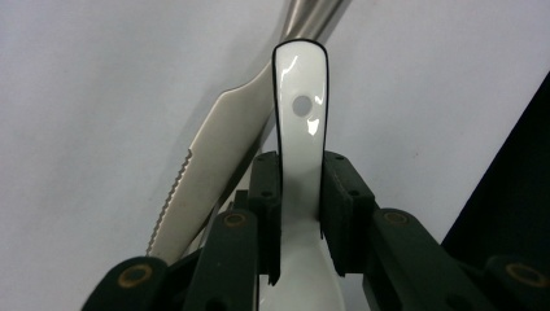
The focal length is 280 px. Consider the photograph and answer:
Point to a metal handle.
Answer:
(311, 13)

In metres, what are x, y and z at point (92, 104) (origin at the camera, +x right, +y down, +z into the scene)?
(-0.077, -0.022, 0.119)

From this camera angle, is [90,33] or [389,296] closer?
[389,296]

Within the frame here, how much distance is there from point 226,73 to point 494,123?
0.129 metres

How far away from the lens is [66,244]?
0.121 meters

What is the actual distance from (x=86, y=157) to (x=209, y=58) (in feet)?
0.222

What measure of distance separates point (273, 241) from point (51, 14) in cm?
12.9

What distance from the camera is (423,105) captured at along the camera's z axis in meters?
0.131

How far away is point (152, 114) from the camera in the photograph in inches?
4.76

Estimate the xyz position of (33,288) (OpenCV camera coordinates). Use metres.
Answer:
(-0.104, 0.057, 0.120)

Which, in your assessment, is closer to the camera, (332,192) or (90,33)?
(332,192)

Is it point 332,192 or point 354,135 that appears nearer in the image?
point 332,192

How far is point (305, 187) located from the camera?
0.305 feet

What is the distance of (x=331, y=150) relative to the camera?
12.8cm

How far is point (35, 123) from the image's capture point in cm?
11.7

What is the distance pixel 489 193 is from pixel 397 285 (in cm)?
12.3

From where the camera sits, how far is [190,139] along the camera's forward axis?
12.3cm

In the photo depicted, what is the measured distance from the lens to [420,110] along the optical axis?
0.131 meters
